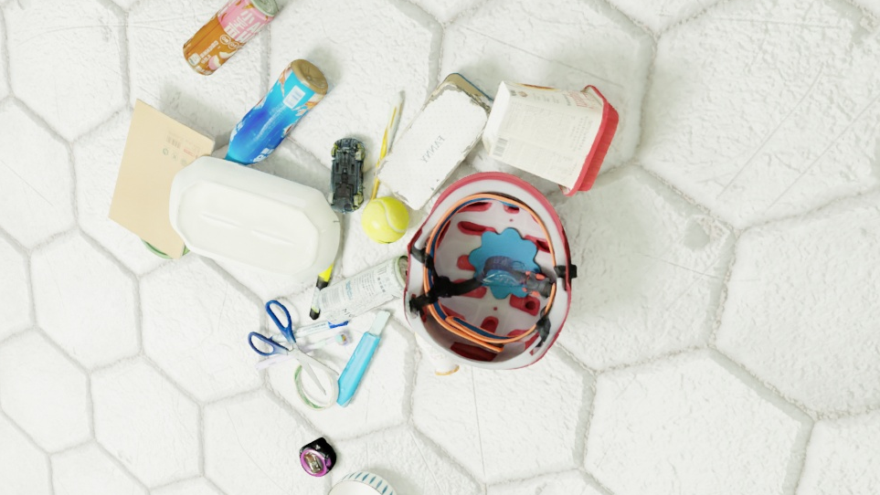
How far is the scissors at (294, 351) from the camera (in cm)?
130.1
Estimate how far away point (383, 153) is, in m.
1.14
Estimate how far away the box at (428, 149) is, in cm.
108.2
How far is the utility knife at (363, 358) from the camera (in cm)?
126.6
